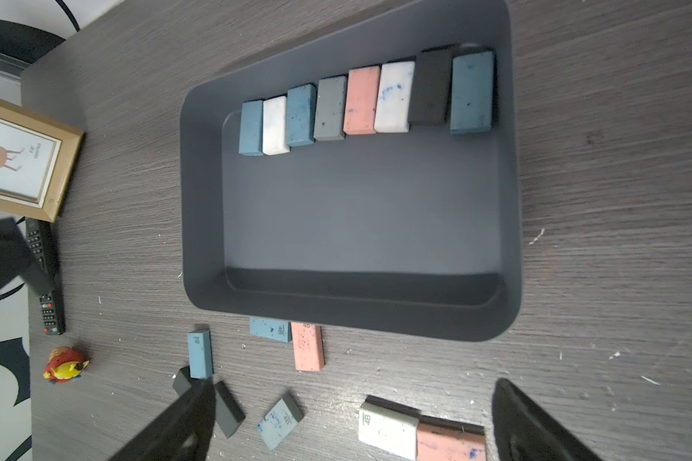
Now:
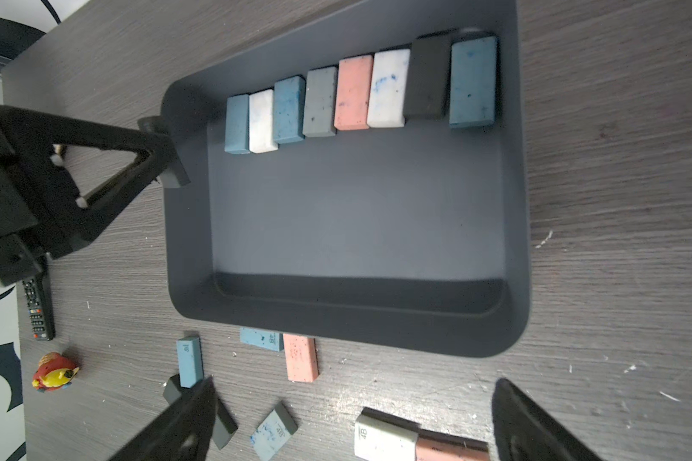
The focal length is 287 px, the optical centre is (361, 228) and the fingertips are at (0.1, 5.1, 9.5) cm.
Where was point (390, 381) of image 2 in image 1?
[393, 370]
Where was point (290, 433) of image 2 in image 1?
[296, 420]
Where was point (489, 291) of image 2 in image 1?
[486, 284]
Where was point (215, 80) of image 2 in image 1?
[232, 87]
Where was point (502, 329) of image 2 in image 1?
[497, 319]
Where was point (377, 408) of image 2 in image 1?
[380, 396]
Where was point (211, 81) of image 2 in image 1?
[228, 87]
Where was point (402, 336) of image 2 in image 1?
[405, 325]
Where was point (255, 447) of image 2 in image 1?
[262, 435]
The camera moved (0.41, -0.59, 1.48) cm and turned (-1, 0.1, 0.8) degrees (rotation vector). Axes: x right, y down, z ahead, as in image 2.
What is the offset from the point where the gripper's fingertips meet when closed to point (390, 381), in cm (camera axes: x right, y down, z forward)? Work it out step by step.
In image 1: (393, 370)
Lens distortion: small
Corrected for the turn = (393, 370) rotated by (1, -0.1, -0.8) degrees = (394, 363)
Shift in y = 363 - 381 = -18 px
Pixels from centre = 363 - 228 = 135 px
Depth = (focal length * move down - pixels from centre * move ahead) / shift = (287 * (-0.59) - 135 * 1.48) / (-18) = (-169.33 - 199.8) / (-18) = -369.13 / (-18) = 20.5 cm
Right of the camera ≈ 2.1 cm
Down from the camera ≈ 10.2 cm
Offset = (right, down, depth) - fingertips = (2.1, 10.2, 20.5) - (0.1, 5.1, 9.5) = (2.0, 5.1, 11.0) cm
Between the fingers? no
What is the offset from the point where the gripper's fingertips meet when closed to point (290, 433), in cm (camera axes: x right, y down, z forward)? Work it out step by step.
In image 1: (296, 420)
Lens distortion: small
Corrected for the turn = (296, 420) rotated by (1, -0.1, -0.8) degrees = (299, 414)
Shift in y = 414 - 433 = -19 px
Pixels from centre = 414 - 228 = 186 px
Depth = (focal length * move down - pixels from centre * move ahead) / shift = (287 * (-0.59) - 186 * 1.48) / (-19) = (-169.33 - 275.28) / (-19) = -444.61 / (-19) = 23.4 cm
Right of the camera ≈ -5.8 cm
Down from the camera ≈ 15.6 cm
Offset = (right, down, depth) - fingertips = (-5.8, 15.6, 23.4) - (0.1, 5.1, 9.5) = (-5.9, 10.5, 13.9) cm
Between the fingers? no
